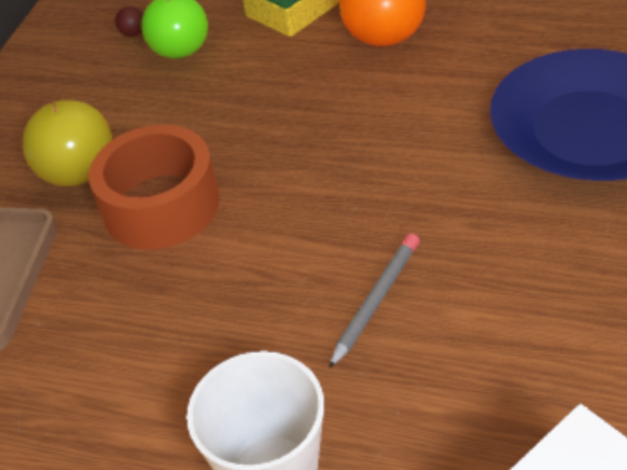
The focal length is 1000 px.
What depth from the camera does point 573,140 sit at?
845 millimetres

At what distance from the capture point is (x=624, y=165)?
2.668ft

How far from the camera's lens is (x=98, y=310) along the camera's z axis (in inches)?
30.62

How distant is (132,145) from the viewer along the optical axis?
843 mm

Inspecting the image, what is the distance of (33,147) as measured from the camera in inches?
32.87

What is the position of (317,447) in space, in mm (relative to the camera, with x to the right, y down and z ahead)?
(2, 128, 614)

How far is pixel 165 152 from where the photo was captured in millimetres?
856

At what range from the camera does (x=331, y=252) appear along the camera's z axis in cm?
79.3

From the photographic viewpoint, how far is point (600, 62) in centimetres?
89.1

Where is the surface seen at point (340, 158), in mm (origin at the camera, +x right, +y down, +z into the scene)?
(23, -67, 867)

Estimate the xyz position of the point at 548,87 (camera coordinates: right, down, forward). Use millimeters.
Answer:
(209, -131, 888)

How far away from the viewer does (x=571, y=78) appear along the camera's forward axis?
0.89 metres
